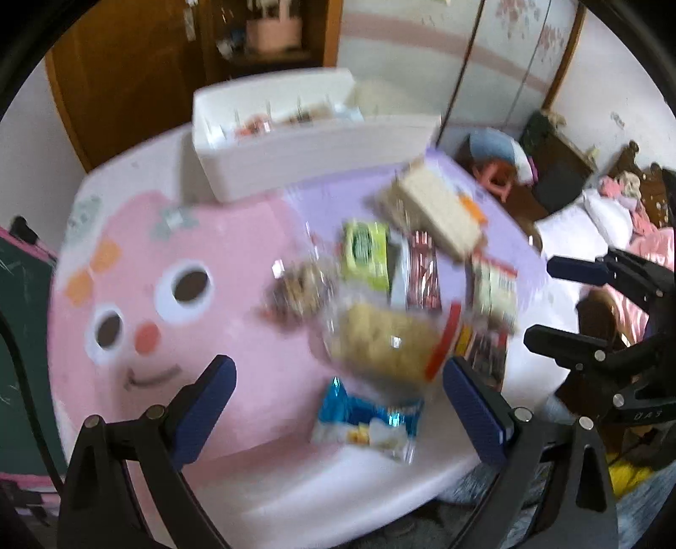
Q1. Which is the more distant of the blue packet at (363,422) and pixel (257,174)?
A1. pixel (257,174)

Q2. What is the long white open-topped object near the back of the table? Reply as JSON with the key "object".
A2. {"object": "storage bin"}

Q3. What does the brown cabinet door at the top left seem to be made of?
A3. It seems to be made of wood.

Q4. Estimate the camera's range to pixel (505,232).
A4. 306 mm

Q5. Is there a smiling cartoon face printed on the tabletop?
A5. Yes, a pink cartoon face with a smile is printed on it.

Q6. As seen in the photo, which lies farther from the camera: the spot at (254,477) or pixel (462,116)?
A6. pixel (462,116)

Q7. Which is nearest the camera out of pixel (331,379) and pixel (371,259)?
A7. pixel (331,379)

